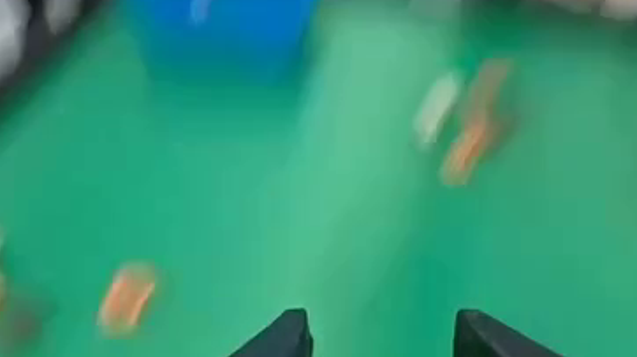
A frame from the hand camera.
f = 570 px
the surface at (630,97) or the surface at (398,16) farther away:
surface at (398,16)
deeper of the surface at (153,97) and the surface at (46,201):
surface at (153,97)
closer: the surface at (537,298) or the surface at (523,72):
surface at (537,298)
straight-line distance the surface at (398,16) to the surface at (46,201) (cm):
39.8
